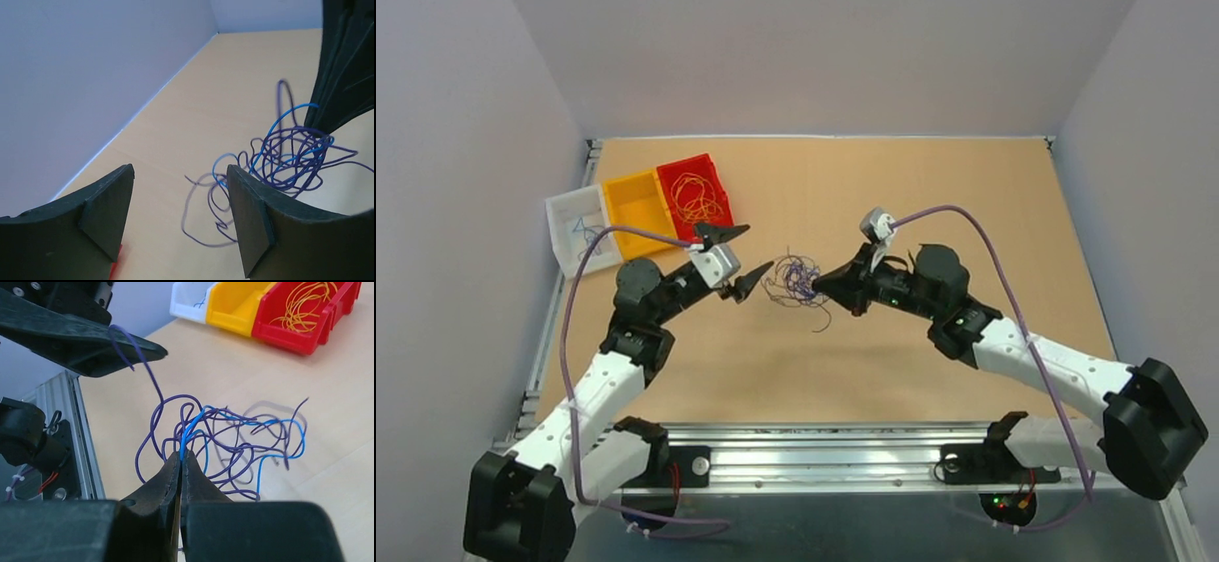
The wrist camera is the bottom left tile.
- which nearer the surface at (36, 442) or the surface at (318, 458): the surface at (318, 458)
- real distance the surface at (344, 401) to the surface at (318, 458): 10.5 cm
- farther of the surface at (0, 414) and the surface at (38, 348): the surface at (0, 414)
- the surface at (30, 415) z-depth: 39.3 cm
